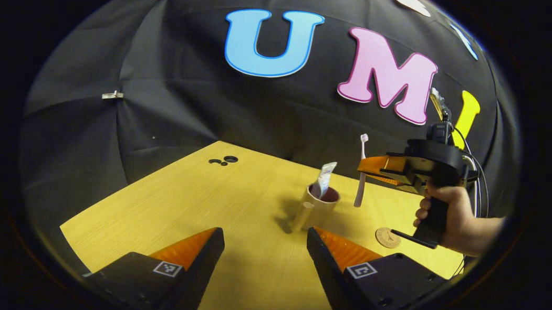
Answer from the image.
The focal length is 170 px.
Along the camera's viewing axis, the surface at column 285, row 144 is 63.2cm out.
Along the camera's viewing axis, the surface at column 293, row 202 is 43.1cm out.
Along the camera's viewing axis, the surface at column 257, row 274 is 21.4cm out.
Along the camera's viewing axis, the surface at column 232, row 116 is 61.1cm out.
